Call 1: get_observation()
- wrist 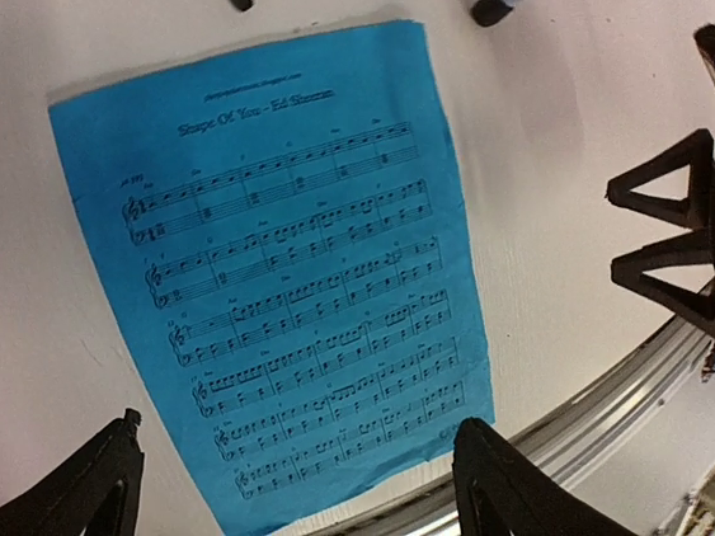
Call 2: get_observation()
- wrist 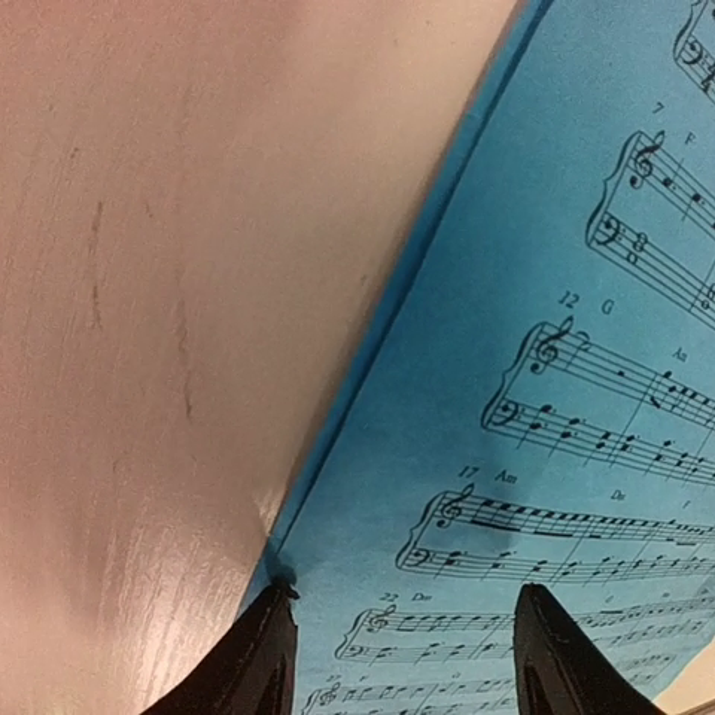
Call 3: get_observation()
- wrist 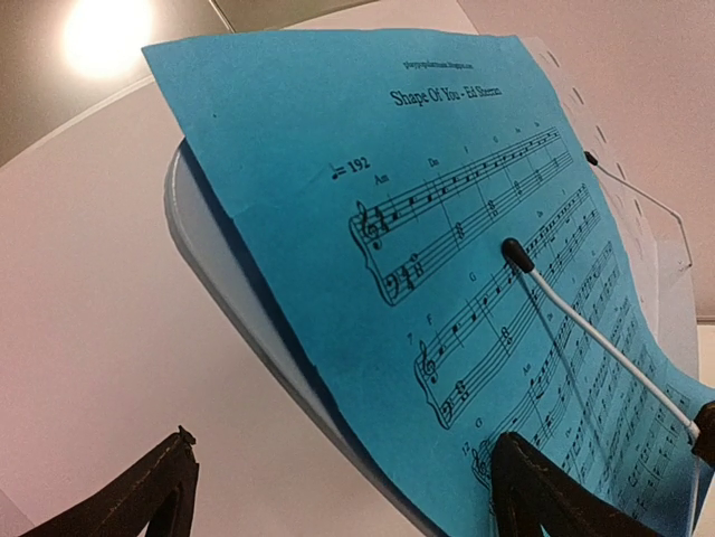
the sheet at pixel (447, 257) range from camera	0.105 m
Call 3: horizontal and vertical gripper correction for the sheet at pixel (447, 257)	right by 0.029 m, then up by 0.044 m
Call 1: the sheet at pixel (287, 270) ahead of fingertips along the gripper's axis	0.142 m
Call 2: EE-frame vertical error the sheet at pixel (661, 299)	up by 0.059 m
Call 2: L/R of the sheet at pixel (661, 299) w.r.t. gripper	right
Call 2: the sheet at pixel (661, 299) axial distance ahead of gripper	0.021 m
